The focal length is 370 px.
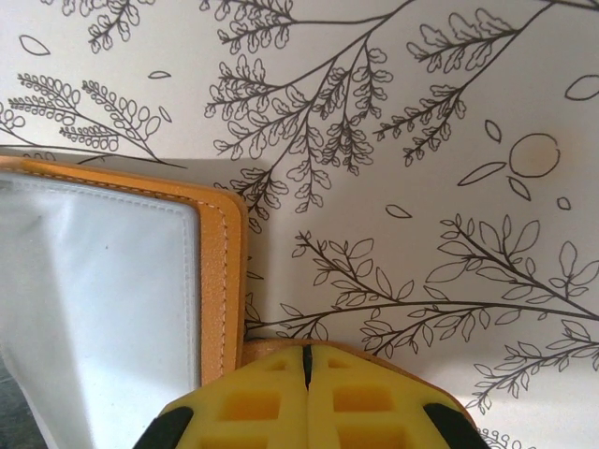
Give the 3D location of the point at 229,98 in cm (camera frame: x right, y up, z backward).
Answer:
(-1.5, 2.6, -7.6)

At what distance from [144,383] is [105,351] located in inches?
0.52

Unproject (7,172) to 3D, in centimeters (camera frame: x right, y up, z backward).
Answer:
(-7.0, 1.2, -8.6)

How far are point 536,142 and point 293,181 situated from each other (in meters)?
0.049

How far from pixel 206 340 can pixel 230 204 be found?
0.113ft

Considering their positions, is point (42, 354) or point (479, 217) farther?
point (42, 354)

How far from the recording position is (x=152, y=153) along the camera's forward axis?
0.083m

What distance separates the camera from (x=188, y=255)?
0.264ft

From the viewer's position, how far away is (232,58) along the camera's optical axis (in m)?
0.073

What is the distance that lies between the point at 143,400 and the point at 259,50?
3.66 inches

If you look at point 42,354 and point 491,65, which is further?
point 42,354

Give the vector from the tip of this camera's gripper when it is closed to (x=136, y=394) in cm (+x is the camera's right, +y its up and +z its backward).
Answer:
(-4.6, -1.0, -0.4)

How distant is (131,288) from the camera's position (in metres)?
0.087

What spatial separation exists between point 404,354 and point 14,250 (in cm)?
10.1

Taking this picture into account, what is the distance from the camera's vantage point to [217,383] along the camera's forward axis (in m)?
0.071

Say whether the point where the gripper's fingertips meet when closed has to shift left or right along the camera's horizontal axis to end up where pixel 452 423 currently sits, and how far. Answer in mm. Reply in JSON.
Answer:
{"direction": "right", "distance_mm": 23}

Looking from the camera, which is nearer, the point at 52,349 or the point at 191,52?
the point at 191,52

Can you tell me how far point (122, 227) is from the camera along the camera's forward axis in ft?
0.269

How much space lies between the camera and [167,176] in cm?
8.4

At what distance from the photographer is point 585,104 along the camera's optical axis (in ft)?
0.217

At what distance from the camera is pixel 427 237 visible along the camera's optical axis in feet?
0.259

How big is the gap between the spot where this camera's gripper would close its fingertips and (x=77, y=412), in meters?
0.070

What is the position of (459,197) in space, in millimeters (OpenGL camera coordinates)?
(32, 5, -75)

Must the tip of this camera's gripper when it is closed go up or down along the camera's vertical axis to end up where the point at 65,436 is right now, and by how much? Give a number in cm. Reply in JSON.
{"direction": "down", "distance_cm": 2.8}

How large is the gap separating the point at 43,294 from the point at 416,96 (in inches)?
3.98
